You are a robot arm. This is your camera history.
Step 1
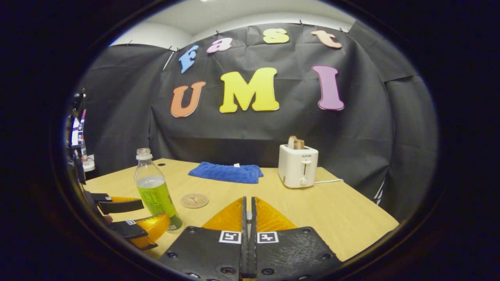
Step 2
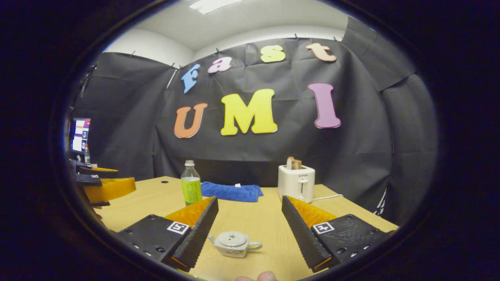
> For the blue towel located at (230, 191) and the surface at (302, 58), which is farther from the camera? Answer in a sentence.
Of the two, the blue towel located at (230, 191) and the surface at (302, 58), the farther is the surface at (302, 58).
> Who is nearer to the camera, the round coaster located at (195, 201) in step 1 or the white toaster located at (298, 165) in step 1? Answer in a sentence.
Of the white toaster located at (298, 165) in step 1 and the round coaster located at (195, 201) in step 1, the one nearer the lens is the round coaster.
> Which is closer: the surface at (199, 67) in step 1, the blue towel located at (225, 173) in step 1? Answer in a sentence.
Looking at the surface at (199, 67) in step 1 and the blue towel located at (225, 173) in step 1, the camera sits closer to the blue towel located at (225, 173) in step 1.
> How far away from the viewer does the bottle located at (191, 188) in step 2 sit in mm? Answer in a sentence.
The bottle located at (191, 188) in step 2 appears at a camera distance of 308 millimetres.
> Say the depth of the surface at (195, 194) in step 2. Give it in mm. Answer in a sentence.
Seen from the camera, the surface at (195, 194) in step 2 lies at a depth of 310 millimetres.
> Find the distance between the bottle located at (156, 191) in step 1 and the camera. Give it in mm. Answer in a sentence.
The bottle located at (156, 191) in step 1 has a depth from the camera of 138 millimetres.
